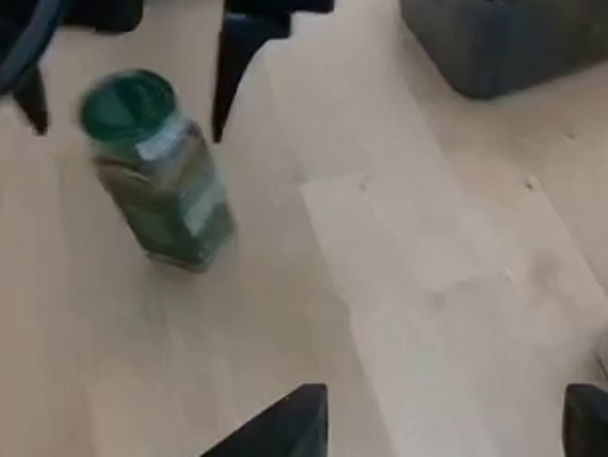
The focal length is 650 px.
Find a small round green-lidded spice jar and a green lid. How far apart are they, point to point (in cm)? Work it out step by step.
Small round green-lidded spice jar: at (153, 161), depth ≈ 29.3 cm
Green lid: at (128, 106), depth ≈ 28.8 cm
Difference in the image plane ≈ 2.6 cm
Depth difference = 29.3 - 28.8 = 0.5 cm
Straight-line distance = √(difference in the image plane² + depth difference²) = √(2.6² + 0.5²) = 2.6 cm
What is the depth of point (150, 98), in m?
0.290
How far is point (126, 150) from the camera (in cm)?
28.4
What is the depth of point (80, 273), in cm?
36.9
